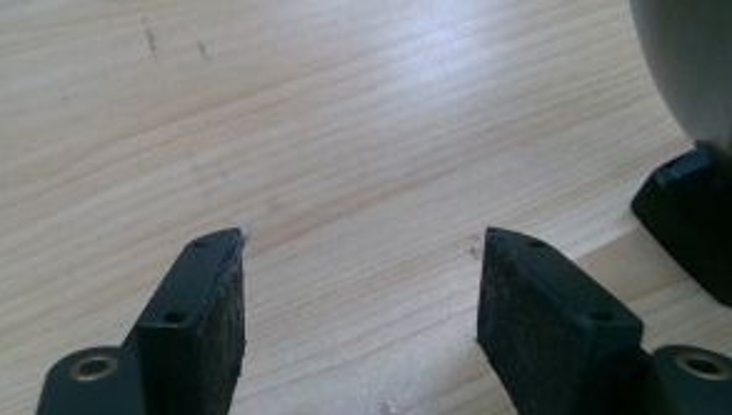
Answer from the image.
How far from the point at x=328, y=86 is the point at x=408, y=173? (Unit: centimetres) approximately 5.8 centimetres
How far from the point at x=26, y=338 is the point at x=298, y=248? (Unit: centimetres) approximately 8.9 centimetres
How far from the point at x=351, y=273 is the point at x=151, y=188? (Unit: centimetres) approximately 8.2 centimetres
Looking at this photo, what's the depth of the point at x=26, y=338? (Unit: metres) approximately 0.154 metres
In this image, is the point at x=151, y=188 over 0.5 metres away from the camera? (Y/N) N
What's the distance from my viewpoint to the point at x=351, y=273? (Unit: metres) approximately 0.170 metres
